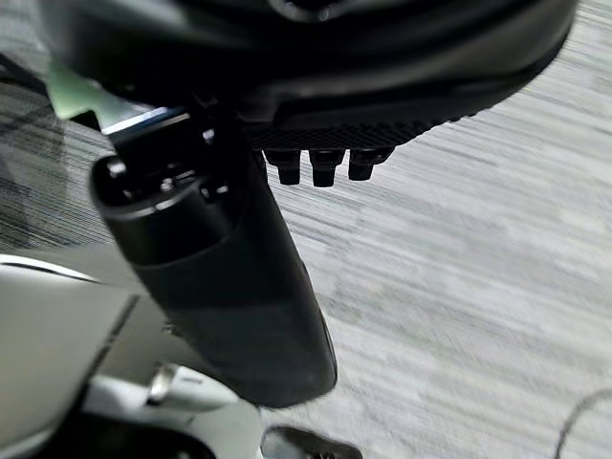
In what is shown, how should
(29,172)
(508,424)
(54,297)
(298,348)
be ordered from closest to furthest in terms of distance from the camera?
(298,348) < (54,297) < (508,424) < (29,172)

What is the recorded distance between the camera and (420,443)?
1.830ft

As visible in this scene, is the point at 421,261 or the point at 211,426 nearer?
the point at 211,426

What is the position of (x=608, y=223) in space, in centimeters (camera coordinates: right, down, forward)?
(64.9, -3.4, 61.0)

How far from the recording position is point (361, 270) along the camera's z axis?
622mm

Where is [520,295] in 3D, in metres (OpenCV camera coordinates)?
(0.444, 0.115, 0.594)

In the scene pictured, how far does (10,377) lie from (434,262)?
2.093 feet

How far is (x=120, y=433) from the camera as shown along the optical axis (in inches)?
5.07

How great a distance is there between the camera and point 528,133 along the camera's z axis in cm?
65.9

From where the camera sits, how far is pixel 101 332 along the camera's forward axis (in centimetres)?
13.4

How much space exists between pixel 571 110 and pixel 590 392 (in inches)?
24.11

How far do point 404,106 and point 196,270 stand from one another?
0.187 ft

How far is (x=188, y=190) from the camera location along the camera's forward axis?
0.055 metres

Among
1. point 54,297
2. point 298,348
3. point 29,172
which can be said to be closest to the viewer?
point 298,348

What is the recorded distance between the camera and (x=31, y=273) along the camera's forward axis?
15.0cm

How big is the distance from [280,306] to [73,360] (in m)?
0.105

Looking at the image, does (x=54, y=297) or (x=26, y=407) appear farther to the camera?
(x=54, y=297)

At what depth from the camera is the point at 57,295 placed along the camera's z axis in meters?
0.141

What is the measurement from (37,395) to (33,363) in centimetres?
1.3

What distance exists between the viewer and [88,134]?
71.4 cm

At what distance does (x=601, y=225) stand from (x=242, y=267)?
33.23 inches

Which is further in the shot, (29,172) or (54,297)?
(29,172)

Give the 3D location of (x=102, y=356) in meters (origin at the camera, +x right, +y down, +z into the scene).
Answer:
(-0.090, 0.052, 0.129)
